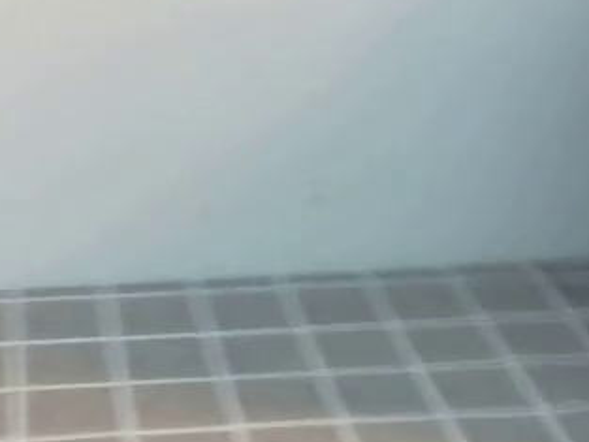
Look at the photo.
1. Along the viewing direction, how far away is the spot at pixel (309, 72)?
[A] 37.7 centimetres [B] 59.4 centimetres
[B] 59.4 centimetres
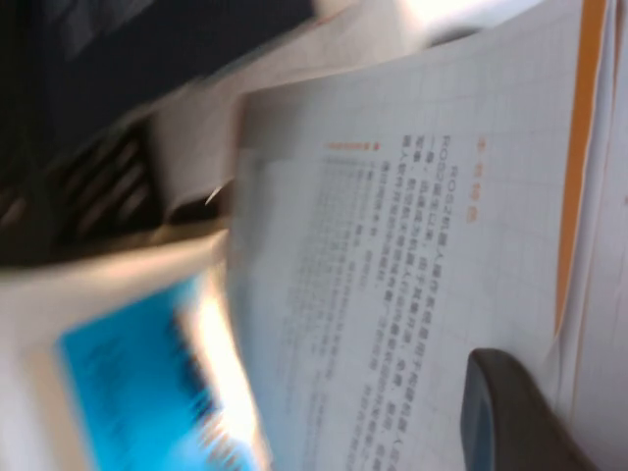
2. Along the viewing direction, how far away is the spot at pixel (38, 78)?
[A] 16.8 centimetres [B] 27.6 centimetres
[B] 27.6 centimetres
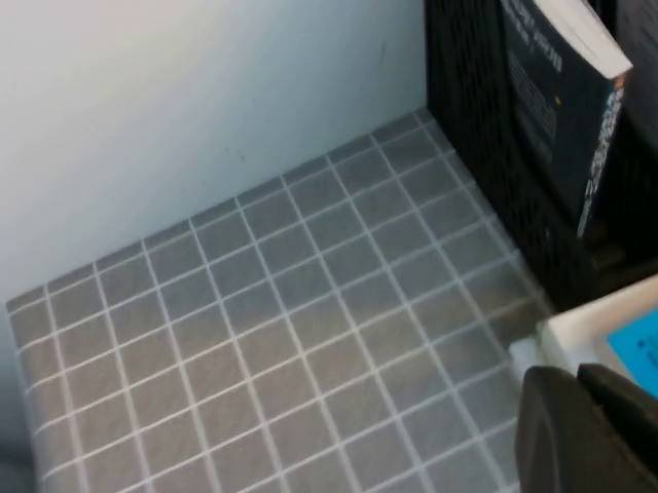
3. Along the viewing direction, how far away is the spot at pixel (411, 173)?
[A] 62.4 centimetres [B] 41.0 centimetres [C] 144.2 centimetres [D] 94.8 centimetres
[A] 62.4 centimetres
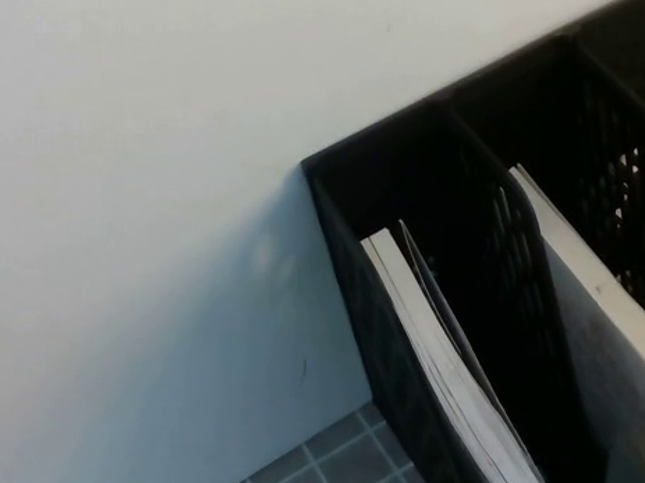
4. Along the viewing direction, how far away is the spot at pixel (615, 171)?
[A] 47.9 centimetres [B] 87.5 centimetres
[A] 47.9 centimetres
